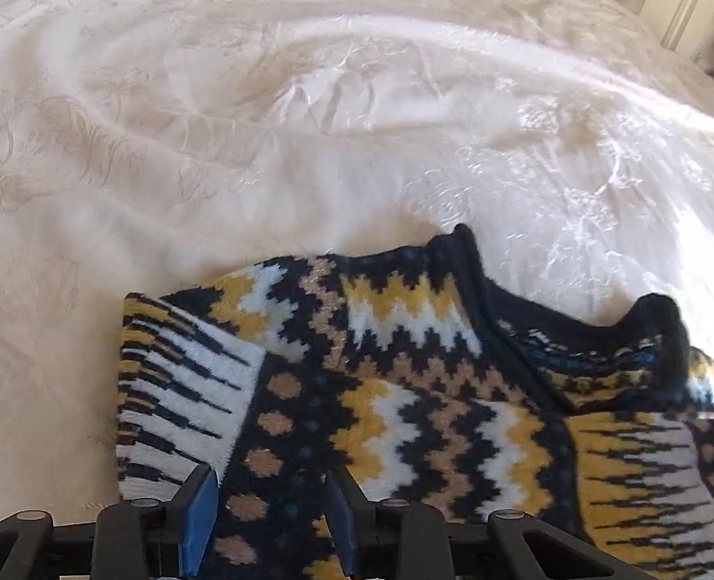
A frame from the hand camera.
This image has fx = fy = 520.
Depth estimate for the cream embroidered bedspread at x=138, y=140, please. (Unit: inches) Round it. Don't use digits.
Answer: eleven inches
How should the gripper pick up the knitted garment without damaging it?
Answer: Pinch a thick fold of the fabric gently and lift slowly so the knit doesn't snag or stretch.
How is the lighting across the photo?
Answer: Bright, with soft shadows
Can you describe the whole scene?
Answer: A patterned knit sweater in black, mustard, white and tan lies with its sleeves folded over on a shiny, pale cream cover with a floral design. Two dark gripper jaws with bluish fingertips reach in from the bottom edge of the photo.
